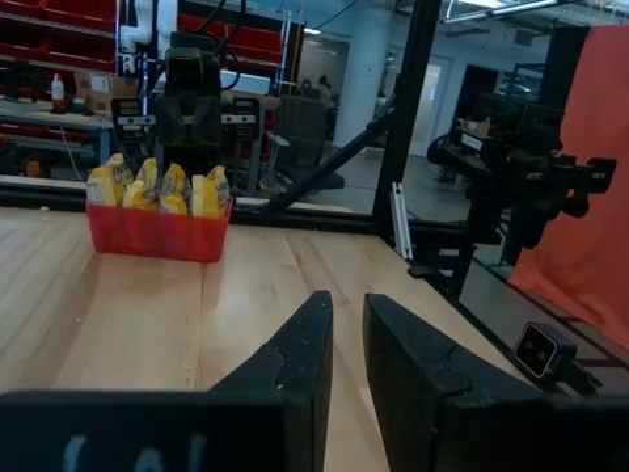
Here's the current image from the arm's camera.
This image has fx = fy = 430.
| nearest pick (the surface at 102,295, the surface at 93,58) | the surface at 102,295 |
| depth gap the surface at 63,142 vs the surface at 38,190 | 217.4 cm |
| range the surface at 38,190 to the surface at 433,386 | 83.0 cm |
